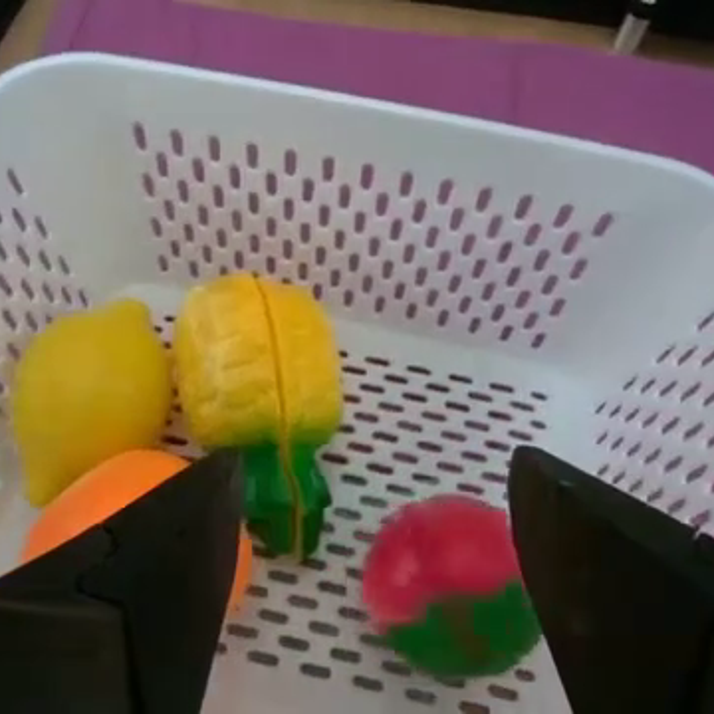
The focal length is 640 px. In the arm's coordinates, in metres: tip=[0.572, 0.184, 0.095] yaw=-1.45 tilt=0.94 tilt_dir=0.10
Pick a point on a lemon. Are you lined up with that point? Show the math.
Lemon: at (92, 369)
Where the gripper would land if lowered straight down: (354, 578)
Error right in the picture ≈ -0.068 m
Error up in the picture ≈ 0.045 m
Picture right, in the arm's axes = (cos(yaw), sin(yaw)) = (cos(-1.45), sin(-1.45)) = (0.121, -0.993)
Picture up, in the arm's axes = (-sin(yaw), cos(yaw)) = (0.993, 0.121)
Move = error right × picture right + error up × picture up = -0.068 × (0.121, -0.993) + 0.045 × (0.993, 0.121) = (0.036, 0.073) m
Goal = tip + move = (0.572, 0.184) + (0.036, 0.073) = (0.608, 0.257) m
Length of the move = √(0.036² + 0.073²) = 0.081 m
Lined up (within 0.02 m)? 0.081 ≥ 0.02, so no
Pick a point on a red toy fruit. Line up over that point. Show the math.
Red toy fruit: at (445, 595)
Where the gripper would land if lowered straight down: (354, 578)
Error right in the picture ≈ 0.019 m
Error up in the picture ≈ -0.008 m
Picture right, in the arm's axes = (cos(yaw), sin(yaw)) = (cos(-1.45), sin(-1.45)) = (0.121, -0.993)
Picture up, in the arm's axes = (-sin(yaw), cos(yaw)) = (0.993, 0.121)
Move = error right × picture right + error up × picture up = 0.019 × (0.121, -0.993) + (-0.008) × (0.993, 0.121) = (-0.006, -0.020) m
Goal = tip + move = (0.572, 0.184) + (-0.006, -0.020) = (0.566, 0.164) m
Length of the move = √((-0.006)² + (-0.020)²) = 0.021 m
Lined up already (within 0.02 m)? 0.021 ≥ 0.02, so no
